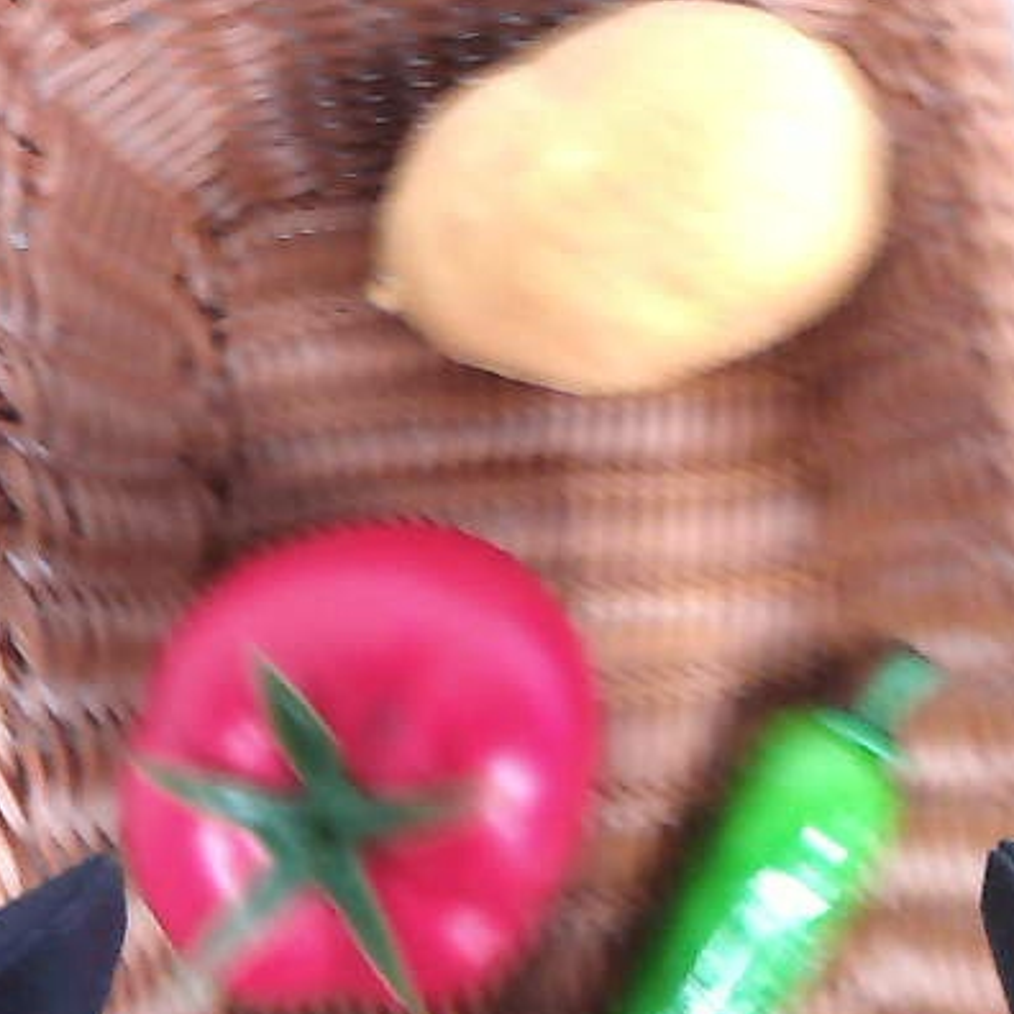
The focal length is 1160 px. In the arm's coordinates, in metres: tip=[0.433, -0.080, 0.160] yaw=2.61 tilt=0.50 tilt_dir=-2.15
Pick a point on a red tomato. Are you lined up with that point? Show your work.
Red tomato: pixel (362, 754)
Spot straight below the gripper: (556, 847)
Error right in the picture ≈ -0.029 m
Error up in the picture ≈ 0.014 m
Picture right, in the arm's axes = (cos(yaw), sin(yaw)) = (cos(2.61), sin(2.61)) = (-0.862, 0.507)
Picture up, in the arm's axes = (-sin(yaw), cos(yaw)) = (-0.507, -0.862)
Move = error right × picture right + error up × picture up = -0.029 × (-0.862, 0.507) + 0.014 × (-0.507, -0.862) = (0.018, -0.027) m
Goal = tip + move = (0.433, -0.080) + (0.018, -0.027) = (0.451, -0.107) m
Length of the move = √(0.018² + (-0.027)²) = 0.032 m
Lined up (within 0.02 m)? 0.032 ≥ 0.02, so no
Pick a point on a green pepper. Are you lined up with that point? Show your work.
Green pepper: pixel (746, 951)
Spot straight below the gripper: (556, 847)
Error right in the picture ≈ 0.036 m
Error up in the picture ≈ -0.022 m
Picture right, in the arm's axes = (cos(yaw), sin(yaw)) = (cos(2.61), sin(2.61)) = (-0.862, 0.507)
Picture up, in the arm's axes = (-sin(yaw), cos(yaw)) = (-0.507, -0.862)
Move = error right × picture right + error up × picture up = 0.036 × (-0.862, 0.507) + (-0.022) × (-0.507, -0.862) = (-0.020, 0.037) m
Goal = tip + move = (0.433, -0.080) + (-0.020, 0.037) = (0.413, -0.043) m
Length of the move = √((-0.020)² + 0.037²) = 0.042 m
Lined up (within 0.02 m)? 0.042 ≥ 0.02, so no
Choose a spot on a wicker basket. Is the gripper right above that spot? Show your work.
Wicker basket: pixel (29, 295)
Spot straight below the gripper: (556, 847)
Error right in the picture ≈ -0.093 m
Error up in the picture ≈ 0.097 m
Picture right, in the arm's axes = (cos(yaw), sin(yaw)) = (cos(2.61), sin(2.61)) = (-0.862, 0.507)
Picture up, in the arm's axes = (-sin(yaw), cos(yaw)) = (-0.507, -0.862)
Move = error right × picture right + error up × picture up = -0.093 × (-0.862, 0.507) + 0.097 × (-0.507, -0.862) = (0.031, -0.131) m
Goal = tip + move = (0.433, -0.080) + (0.031, -0.131) = (0.464, -0.211) m
Length of the move = √(0.031² + (-0.131)²) = 0.135 m
Lined up (within 0.02 m)? 0.135 ≥ 0.02, so no
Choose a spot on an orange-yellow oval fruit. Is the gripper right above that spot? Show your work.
Orange-yellow oval fruit: pixel (626, 185)
Spot straight below the gripper: (556, 847)
Error right in the picture ≈ 0.012 m
Error up in the picture ≈ 0.107 m
Picture right, in the arm's axes = (cos(yaw), sin(yaw)) = (cos(2.61), sin(2.61)) = (-0.862, 0.507)
Picture up, in the arm's axes = (-sin(yaw), cos(yaw)) = (-0.507, -0.862)
Move = error right × picture right + error up × picture up = 0.012 × (-0.862, 0.507) + 0.107 × (-0.507, -0.862) = (-0.065, -0.086) m
Goal = tip + move = (0.433, -0.080) + (-0.065, -0.086) = (0.368, -0.166) m
Length of the move = √((-0.065)² + (-0.086)²) = 0.108 m
Lined up (within 0.02 m)? 0.108 ≥ 0.02, so no
